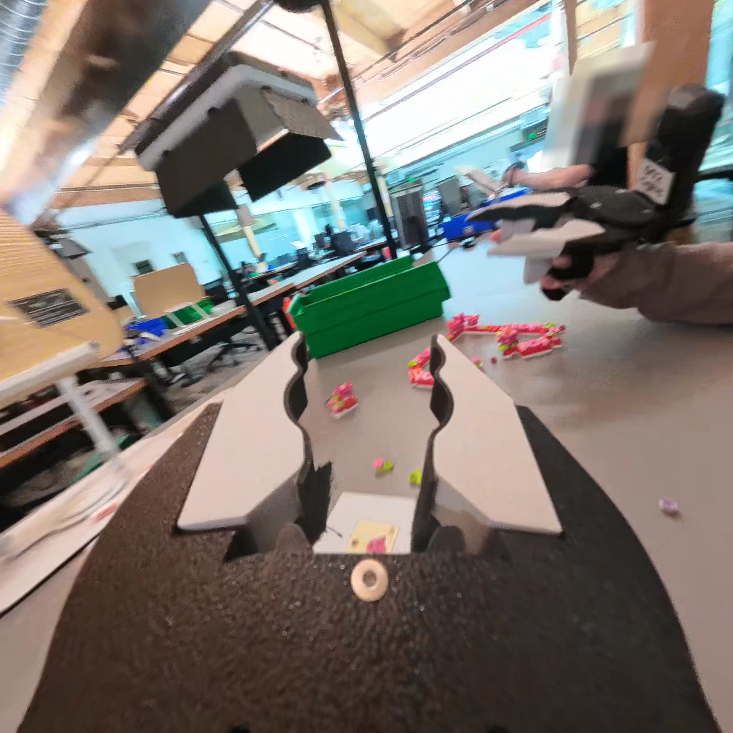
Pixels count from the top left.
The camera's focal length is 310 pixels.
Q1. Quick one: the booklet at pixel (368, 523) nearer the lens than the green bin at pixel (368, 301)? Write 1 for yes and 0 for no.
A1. 1

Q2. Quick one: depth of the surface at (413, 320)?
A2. 0.581 m, roughly.

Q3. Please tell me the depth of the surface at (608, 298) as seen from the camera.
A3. That's 0.323 m.

